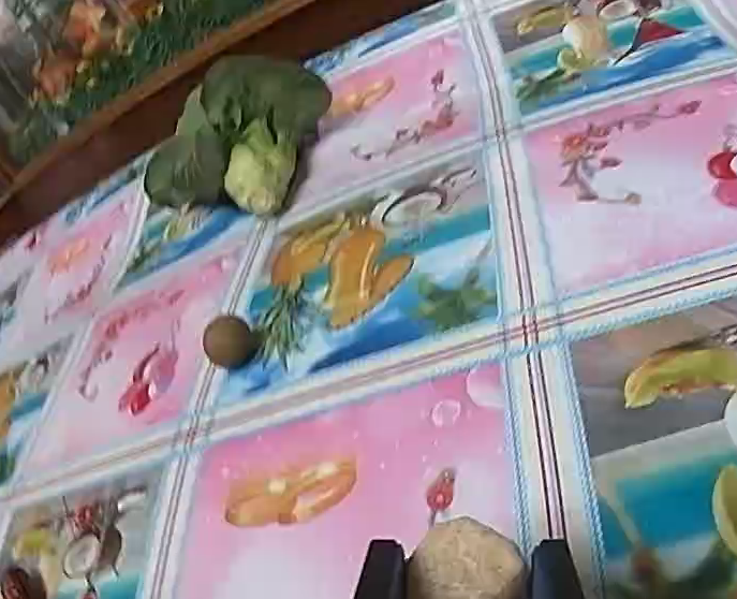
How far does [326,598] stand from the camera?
0.17m

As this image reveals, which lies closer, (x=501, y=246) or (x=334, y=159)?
(x=501, y=246)

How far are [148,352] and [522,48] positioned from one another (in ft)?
0.89

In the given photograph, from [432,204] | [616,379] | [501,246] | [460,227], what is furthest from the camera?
[432,204]

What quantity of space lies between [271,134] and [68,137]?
1113 millimetres

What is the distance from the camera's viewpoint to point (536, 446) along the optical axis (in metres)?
0.18

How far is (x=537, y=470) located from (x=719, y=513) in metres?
0.05

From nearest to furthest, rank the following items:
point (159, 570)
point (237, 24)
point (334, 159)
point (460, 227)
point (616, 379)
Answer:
point (616, 379), point (159, 570), point (460, 227), point (334, 159), point (237, 24)

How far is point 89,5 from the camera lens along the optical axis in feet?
3.77

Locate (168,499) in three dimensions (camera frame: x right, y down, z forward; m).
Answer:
(-0.078, 0.074, 0.237)

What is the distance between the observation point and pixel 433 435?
197 millimetres

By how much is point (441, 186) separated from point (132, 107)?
110.7 centimetres

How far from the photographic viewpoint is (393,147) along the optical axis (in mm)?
363

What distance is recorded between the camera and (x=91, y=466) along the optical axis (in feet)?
0.93

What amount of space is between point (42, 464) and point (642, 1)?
16.79 inches

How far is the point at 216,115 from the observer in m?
0.38

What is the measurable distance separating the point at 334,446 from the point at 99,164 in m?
1.28

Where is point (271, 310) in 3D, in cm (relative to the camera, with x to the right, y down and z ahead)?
(-4.3, 0.4, 29.5)

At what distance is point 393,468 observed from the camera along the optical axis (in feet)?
0.64

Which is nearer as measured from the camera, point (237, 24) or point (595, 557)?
point (595, 557)

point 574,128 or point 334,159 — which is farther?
point 334,159

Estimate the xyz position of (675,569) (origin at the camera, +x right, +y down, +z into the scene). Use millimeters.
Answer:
(69, 61, 130)

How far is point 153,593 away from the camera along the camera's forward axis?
0.21m
